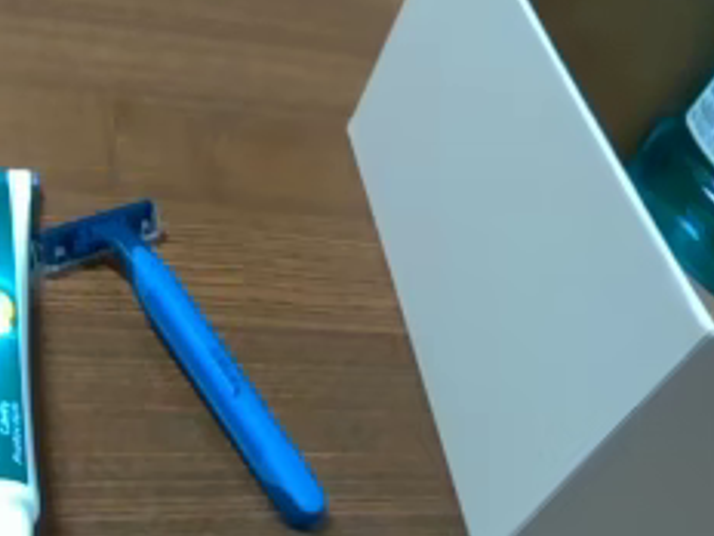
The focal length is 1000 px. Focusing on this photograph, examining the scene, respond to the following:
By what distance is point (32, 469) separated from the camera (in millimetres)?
220

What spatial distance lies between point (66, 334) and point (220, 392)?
0.05 m

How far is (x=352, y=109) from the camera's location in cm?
39.8

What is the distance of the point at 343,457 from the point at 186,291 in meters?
0.07

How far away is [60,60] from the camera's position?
14.00 inches

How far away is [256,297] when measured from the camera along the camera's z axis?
31.0 cm

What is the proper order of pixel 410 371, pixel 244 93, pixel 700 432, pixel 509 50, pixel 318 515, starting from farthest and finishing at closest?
1. pixel 244 93
2. pixel 410 371
3. pixel 509 50
4. pixel 318 515
5. pixel 700 432

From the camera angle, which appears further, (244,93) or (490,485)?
(244,93)

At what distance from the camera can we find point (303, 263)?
0.33 m

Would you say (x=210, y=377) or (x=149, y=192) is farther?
(x=149, y=192)

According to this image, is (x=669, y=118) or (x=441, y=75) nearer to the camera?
(x=441, y=75)

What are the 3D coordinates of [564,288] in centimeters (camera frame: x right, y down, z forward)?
(4.9, 0.5, 24.6)

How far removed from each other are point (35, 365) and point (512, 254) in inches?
5.14

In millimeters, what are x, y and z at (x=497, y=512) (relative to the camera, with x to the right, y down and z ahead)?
(36, 64, 267)

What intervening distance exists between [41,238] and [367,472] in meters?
0.12

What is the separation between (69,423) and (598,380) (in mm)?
132

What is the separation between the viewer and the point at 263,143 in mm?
364

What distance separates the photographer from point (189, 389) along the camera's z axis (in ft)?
0.91

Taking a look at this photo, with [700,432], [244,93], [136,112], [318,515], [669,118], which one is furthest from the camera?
[669,118]

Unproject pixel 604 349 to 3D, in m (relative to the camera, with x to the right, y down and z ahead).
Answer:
(0.054, 0.018, 0.230)

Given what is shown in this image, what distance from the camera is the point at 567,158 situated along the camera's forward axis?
249mm

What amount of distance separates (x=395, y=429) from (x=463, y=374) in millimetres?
26

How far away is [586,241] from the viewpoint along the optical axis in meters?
0.24
